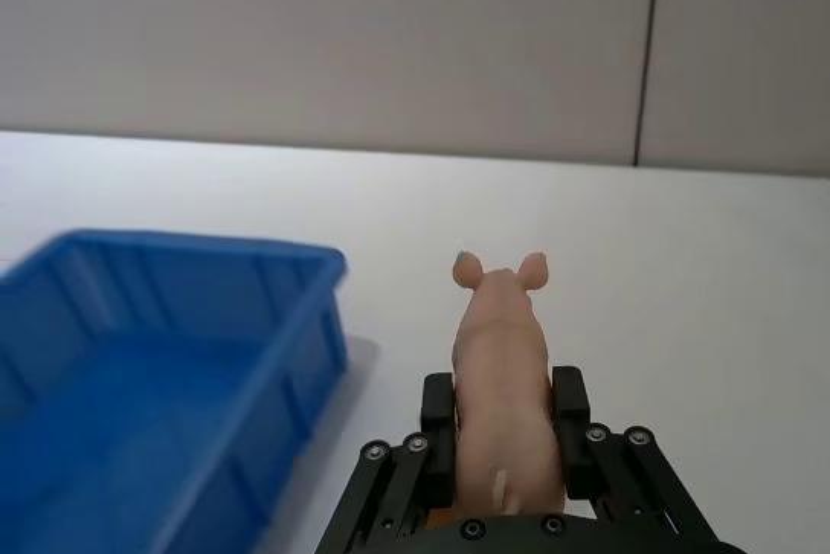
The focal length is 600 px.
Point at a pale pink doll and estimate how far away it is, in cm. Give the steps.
Pixel: (501, 359)
Endpoints: (455, 384), (550, 384)
Size in the image = 550 - 455 = 95 px
True size ≈ 2.6 cm
Distance from the camera = focal length · true size / size in the image = 600 · 2.6 / 95 = 16.4 cm
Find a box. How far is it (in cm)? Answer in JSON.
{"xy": [312, 327], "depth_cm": 28.8}
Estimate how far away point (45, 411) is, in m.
0.322
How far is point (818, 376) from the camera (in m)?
0.334
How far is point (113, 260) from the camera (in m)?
0.344
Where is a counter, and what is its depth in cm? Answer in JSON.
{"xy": [763, 298], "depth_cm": 38.8}
